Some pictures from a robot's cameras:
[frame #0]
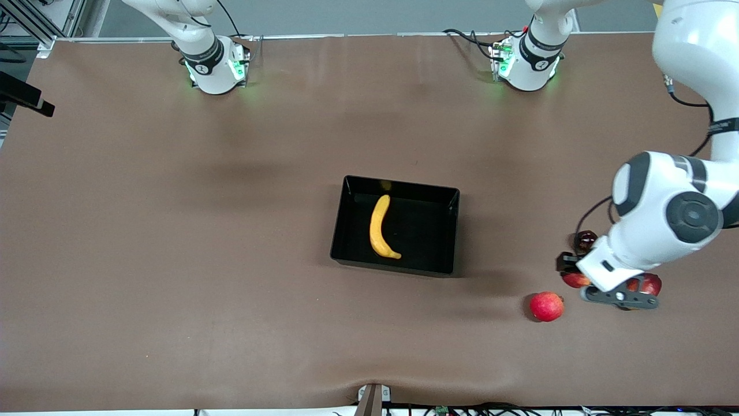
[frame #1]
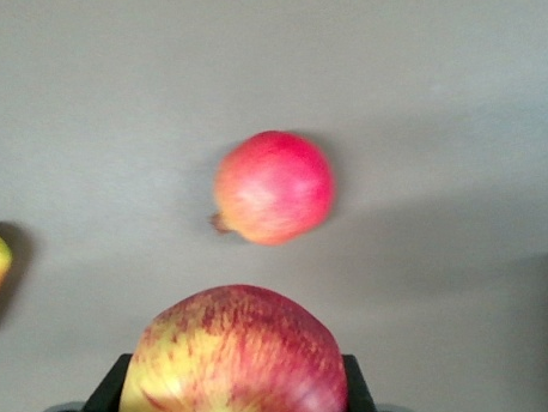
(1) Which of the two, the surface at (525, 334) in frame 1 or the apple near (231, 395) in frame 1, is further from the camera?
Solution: the surface at (525, 334) in frame 1
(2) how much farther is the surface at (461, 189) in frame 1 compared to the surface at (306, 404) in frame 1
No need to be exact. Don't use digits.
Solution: twenty-three centimetres
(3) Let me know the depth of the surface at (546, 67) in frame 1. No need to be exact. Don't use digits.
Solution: thirty-three centimetres
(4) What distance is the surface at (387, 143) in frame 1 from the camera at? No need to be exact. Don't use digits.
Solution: thirty-four centimetres
